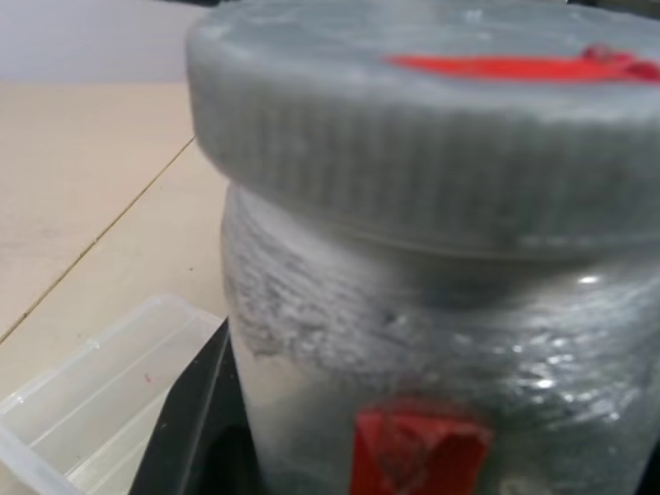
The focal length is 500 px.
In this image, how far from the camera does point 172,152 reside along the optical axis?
46.1 cm

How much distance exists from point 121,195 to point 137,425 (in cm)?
22.7

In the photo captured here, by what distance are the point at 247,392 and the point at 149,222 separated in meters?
0.327

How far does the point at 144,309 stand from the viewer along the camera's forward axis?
0.242 meters

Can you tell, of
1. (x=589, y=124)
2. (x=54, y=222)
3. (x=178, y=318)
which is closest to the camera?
(x=589, y=124)

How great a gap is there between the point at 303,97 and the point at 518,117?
20 mm

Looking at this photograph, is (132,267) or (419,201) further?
(132,267)

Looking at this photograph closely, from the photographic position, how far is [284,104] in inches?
1.94

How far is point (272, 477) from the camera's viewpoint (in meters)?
0.061

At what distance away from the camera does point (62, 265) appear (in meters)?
0.326

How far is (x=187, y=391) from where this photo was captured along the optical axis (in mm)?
67

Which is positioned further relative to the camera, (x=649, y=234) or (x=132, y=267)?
(x=132, y=267)

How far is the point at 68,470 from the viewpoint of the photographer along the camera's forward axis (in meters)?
0.205

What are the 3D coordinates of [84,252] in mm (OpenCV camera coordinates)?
(-164, 3, 337)

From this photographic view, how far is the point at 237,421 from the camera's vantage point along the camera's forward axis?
0.206 ft

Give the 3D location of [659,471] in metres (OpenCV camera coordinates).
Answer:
(0.042, 0.029, 0.062)

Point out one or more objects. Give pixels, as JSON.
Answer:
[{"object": "jar", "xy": [457, 367]}, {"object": "box", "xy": [97, 412]}]
